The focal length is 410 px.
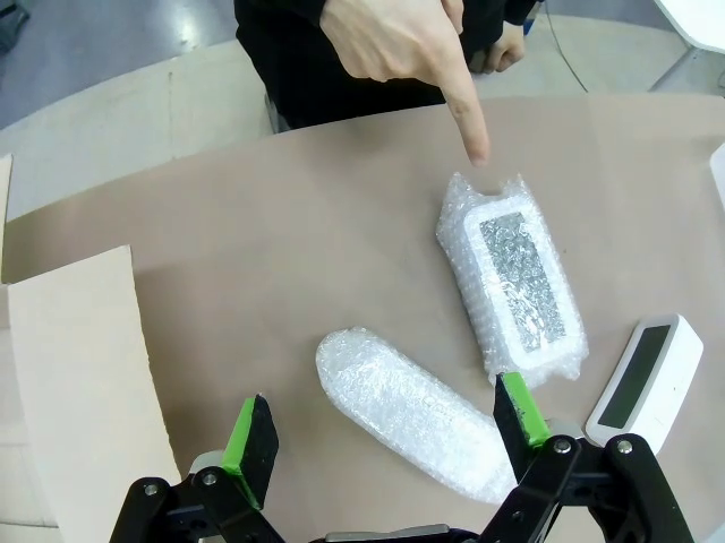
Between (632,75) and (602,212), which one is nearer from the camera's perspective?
(602,212)

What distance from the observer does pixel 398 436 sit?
25.2cm

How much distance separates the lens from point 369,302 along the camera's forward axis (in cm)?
34.7

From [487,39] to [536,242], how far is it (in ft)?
0.94

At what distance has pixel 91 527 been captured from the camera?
0.20 m

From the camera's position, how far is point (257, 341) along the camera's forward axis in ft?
1.10

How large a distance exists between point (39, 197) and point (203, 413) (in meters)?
1.50

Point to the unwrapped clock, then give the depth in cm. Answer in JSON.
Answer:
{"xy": [646, 379], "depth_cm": 28.9}

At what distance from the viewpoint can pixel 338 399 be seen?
0.26 meters

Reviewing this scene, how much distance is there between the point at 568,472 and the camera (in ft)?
0.28

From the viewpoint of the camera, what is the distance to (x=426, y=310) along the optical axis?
1.142 feet

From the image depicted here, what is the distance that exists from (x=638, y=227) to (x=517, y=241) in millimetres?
194

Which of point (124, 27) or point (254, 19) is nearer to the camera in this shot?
point (254, 19)

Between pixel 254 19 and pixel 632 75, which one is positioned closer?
pixel 254 19

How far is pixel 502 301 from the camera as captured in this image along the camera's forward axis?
30.2 cm

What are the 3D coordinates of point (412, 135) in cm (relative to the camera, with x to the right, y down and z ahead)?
(5.0, -13.6, 38.2)

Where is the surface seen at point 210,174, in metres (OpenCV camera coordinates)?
(-0.143, -0.095, 0.362)

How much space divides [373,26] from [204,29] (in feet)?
5.37
